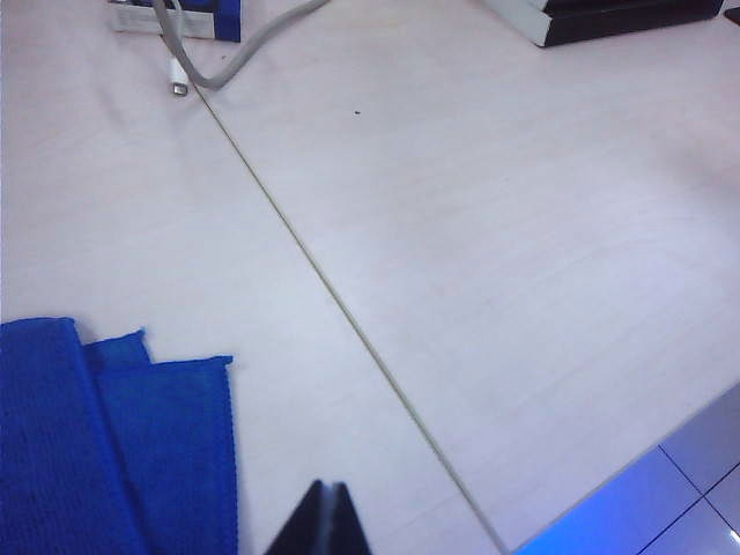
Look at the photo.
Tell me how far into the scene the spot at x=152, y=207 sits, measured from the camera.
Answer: 30.4 cm.
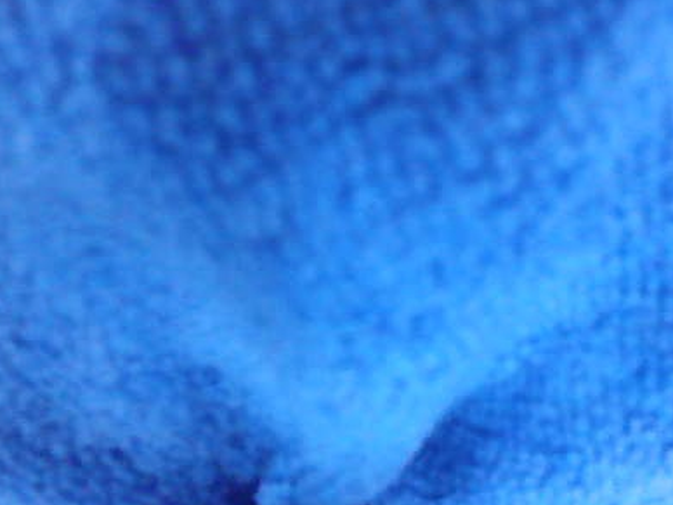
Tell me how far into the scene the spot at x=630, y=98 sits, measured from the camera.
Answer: 7.4 cm.
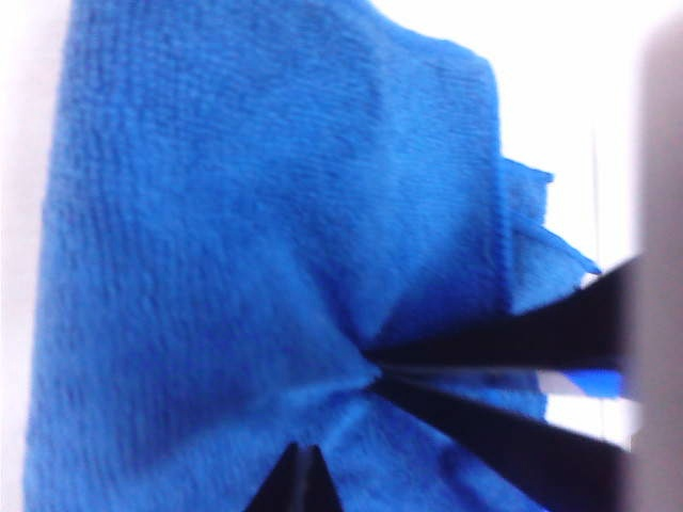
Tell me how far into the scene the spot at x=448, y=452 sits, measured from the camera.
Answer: 15.1 cm.
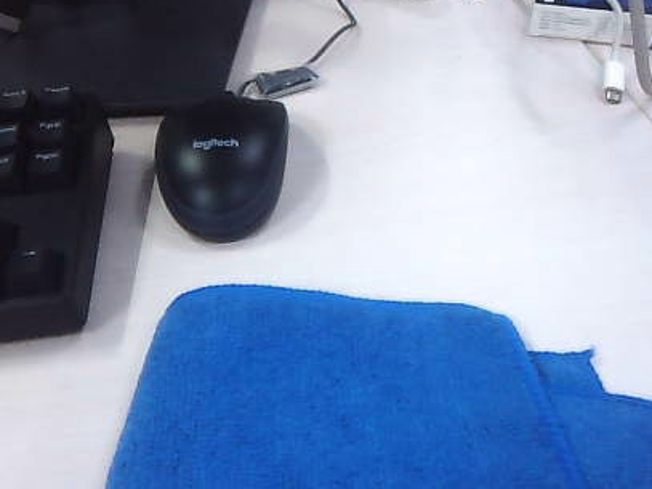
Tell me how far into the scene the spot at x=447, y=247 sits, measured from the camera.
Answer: 31.4 cm.
